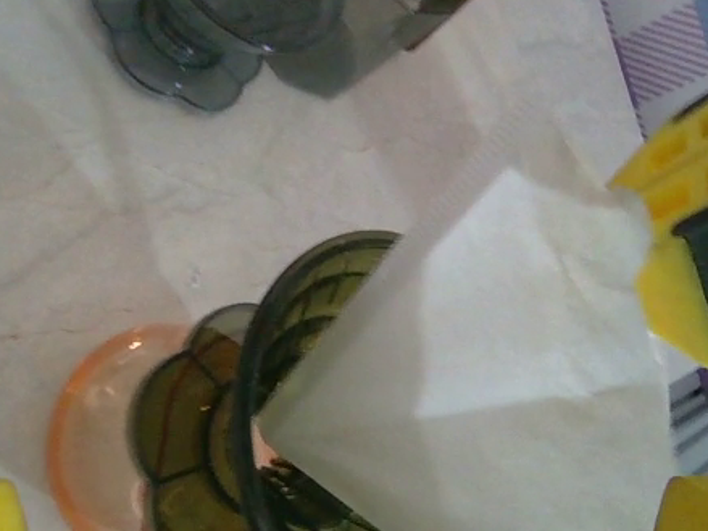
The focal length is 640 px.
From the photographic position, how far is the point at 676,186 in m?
0.13

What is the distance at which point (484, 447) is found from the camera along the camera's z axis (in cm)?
15.3

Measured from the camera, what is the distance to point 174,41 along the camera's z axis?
0.32m

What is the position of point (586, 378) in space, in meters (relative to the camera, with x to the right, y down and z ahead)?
(0.054, 0.026, 0.149)

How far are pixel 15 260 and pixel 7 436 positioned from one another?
72mm

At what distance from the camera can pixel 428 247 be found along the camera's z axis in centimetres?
15.3

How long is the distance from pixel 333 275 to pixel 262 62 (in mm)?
233

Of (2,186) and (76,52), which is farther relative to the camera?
(76,52)

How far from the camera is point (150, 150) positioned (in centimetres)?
31.7

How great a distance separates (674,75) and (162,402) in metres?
0.75

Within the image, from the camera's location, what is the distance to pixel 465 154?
0.49 meters

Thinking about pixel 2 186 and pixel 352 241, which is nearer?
pixel 352 241

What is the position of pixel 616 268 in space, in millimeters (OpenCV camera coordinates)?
(57, 1, 138)

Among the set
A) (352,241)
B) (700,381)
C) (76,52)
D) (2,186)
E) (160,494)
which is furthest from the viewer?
(700,381)

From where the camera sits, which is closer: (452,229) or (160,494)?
(452,229)

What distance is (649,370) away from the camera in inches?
5.83

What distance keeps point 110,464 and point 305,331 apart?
0.466ft

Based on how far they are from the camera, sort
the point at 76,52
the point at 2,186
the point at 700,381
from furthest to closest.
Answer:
the point at 700,381
the point at 76,52
the point at 2,186

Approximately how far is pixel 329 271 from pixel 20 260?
0.546ft

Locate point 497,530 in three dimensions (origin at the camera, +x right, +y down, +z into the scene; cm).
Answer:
(3.5, 6.5, 15.5)

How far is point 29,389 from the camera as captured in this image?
10.01 inches

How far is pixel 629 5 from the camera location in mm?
776

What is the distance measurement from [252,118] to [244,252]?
0.268 feet
